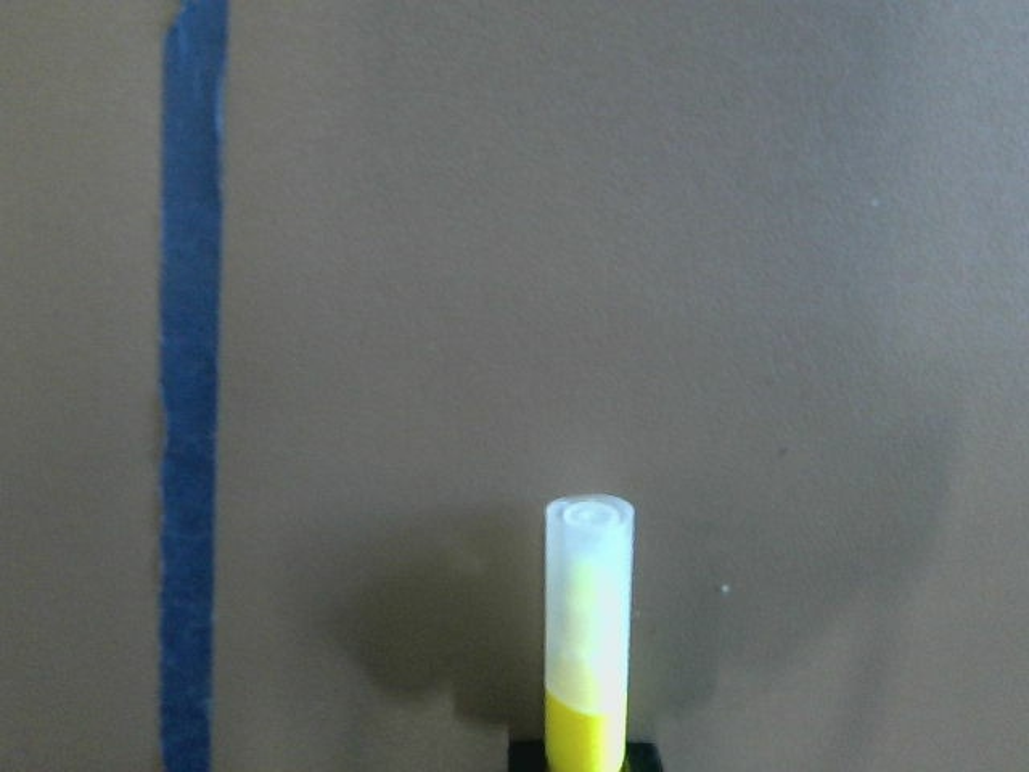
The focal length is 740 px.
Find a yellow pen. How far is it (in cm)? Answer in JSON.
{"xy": [587, 526], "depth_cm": 13.3}
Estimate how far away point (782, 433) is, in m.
0.141
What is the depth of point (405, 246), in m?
0.128
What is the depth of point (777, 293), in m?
0.134
